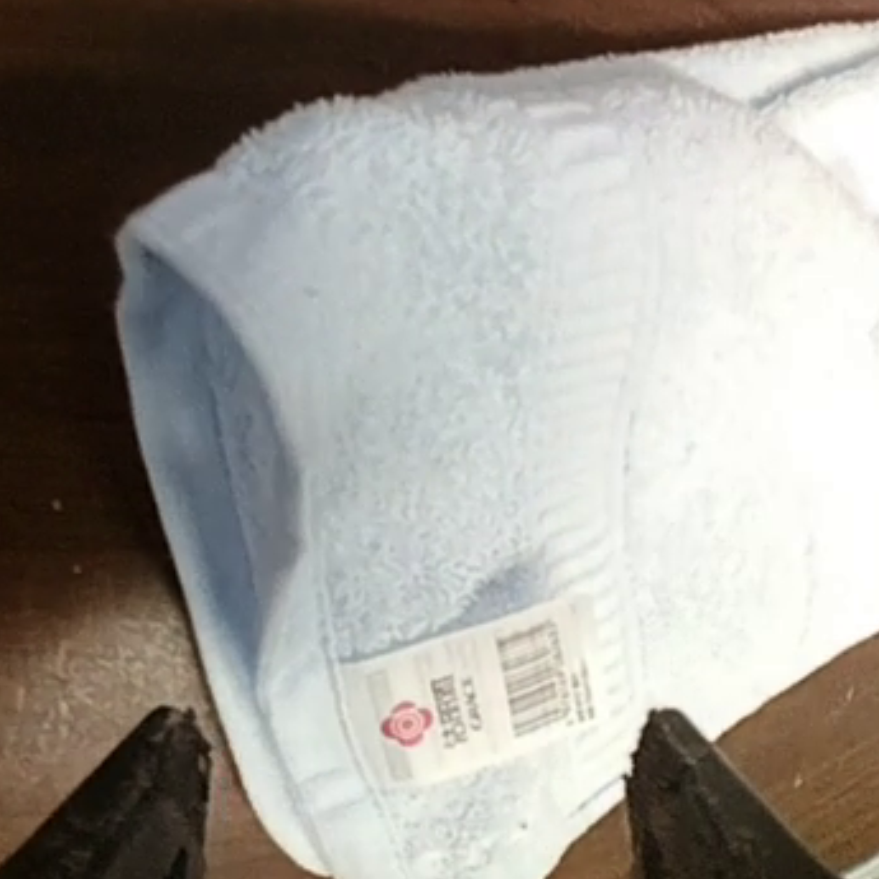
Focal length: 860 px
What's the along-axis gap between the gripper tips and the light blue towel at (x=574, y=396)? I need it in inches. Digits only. 2.8
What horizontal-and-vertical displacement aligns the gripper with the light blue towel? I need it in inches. 1.1 right and 0.4 up
